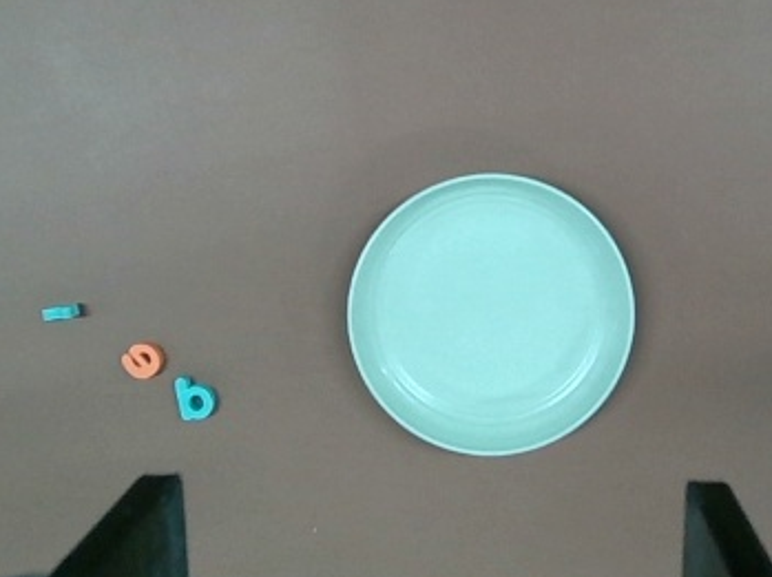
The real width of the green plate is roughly 199 millimetres.
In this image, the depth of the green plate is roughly 615 millimetres.
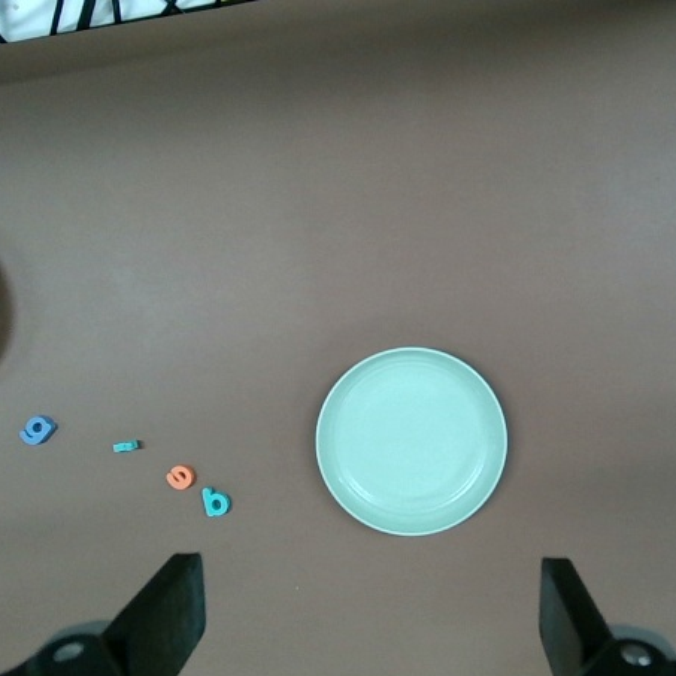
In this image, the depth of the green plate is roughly 622 millimetres.
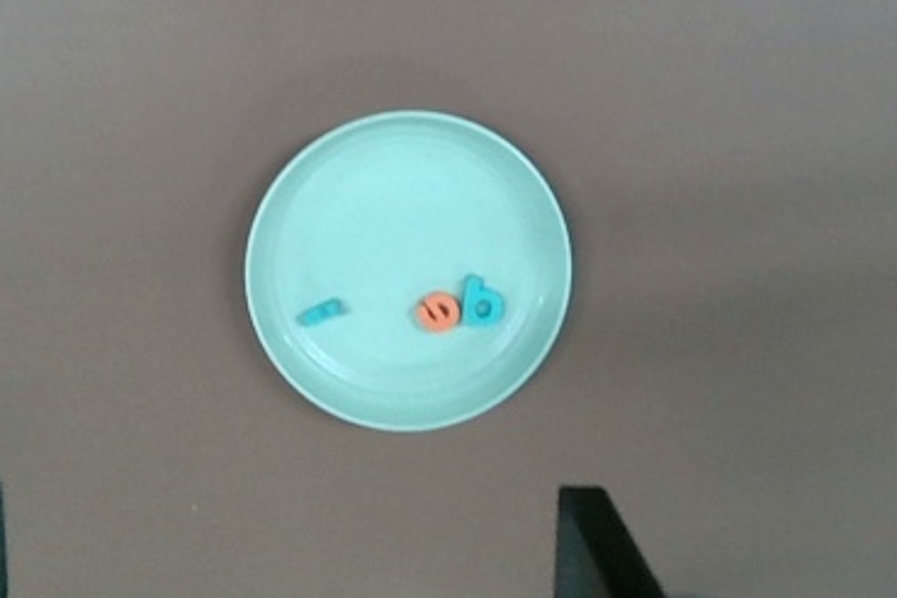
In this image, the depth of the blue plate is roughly 589 millimetres.
